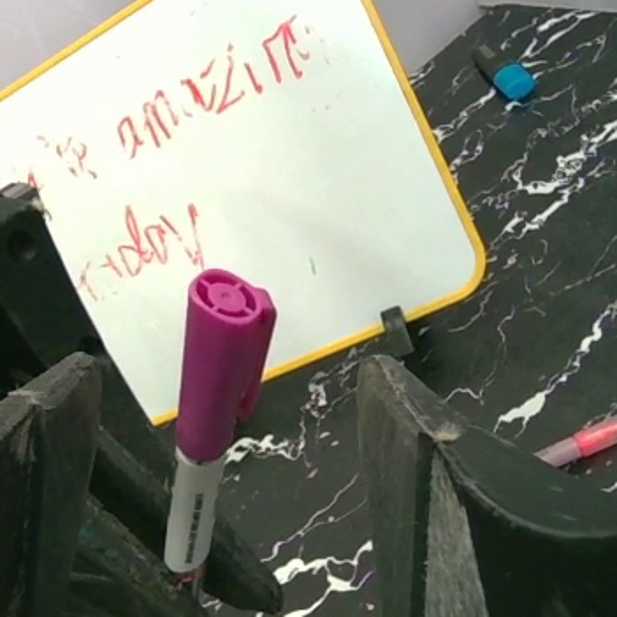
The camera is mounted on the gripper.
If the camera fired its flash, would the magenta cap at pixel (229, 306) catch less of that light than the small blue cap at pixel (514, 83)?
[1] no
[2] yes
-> [1]
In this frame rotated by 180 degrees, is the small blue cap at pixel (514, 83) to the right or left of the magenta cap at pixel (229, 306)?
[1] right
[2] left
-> [2]
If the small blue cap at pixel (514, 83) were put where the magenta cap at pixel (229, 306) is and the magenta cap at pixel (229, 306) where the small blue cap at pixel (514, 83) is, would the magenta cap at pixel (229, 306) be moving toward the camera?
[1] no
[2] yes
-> [1]
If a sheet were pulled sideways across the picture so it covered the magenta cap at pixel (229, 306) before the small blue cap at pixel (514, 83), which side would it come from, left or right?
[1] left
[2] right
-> [1]
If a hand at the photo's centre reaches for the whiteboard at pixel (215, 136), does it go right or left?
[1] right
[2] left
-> [2]
